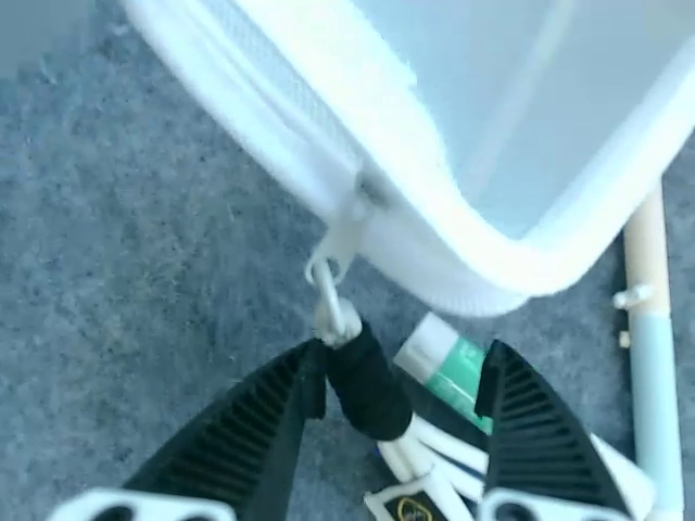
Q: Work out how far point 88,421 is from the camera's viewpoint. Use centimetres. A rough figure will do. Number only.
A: 16
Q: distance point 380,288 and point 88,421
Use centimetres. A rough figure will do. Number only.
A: 10
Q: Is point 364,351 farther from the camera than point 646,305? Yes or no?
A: No.
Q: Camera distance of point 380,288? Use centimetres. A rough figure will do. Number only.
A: 17
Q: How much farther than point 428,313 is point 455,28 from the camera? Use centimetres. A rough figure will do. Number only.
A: 3
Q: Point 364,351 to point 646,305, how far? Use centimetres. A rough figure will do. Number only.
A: 10
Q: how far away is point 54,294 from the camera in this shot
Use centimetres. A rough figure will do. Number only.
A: 16
